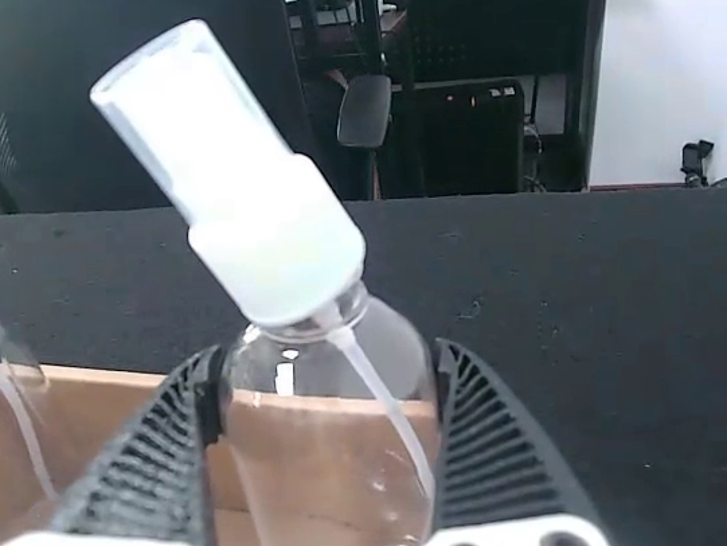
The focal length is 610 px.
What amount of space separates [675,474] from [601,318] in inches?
2.96

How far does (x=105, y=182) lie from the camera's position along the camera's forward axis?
709 mm

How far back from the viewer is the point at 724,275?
0.885 ft

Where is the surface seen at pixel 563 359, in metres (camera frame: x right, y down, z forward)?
(0.080, 0.034, 0.246)

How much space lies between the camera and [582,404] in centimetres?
22.7

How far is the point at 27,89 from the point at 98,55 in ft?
0.315

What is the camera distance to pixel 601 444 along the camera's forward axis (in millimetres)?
213

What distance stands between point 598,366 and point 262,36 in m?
0.494

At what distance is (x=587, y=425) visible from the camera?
0.721 feet

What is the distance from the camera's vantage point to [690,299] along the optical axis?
0.261m

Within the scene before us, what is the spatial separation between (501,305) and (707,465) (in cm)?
10.1

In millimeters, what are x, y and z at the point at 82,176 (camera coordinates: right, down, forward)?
(-327, -112, 706)

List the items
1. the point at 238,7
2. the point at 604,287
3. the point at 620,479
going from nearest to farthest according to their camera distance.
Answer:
1. the point at 620,479
2. the point at 604,287
3. the point at 238,7

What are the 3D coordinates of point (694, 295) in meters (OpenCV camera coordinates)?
(0.140, 0.009, 0.263)

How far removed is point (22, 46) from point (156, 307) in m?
0.452

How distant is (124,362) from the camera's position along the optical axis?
279 millimetres

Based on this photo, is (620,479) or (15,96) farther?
(15,96)

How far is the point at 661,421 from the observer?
0.709 feet

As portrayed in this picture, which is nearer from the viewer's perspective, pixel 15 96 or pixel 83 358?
pixel 83 358

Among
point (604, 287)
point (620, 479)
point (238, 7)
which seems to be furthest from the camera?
point (238, 7)

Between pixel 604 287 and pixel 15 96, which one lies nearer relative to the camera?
pixel 604 287

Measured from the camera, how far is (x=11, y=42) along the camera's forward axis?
0.602 metres

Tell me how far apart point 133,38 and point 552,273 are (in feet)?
1.639
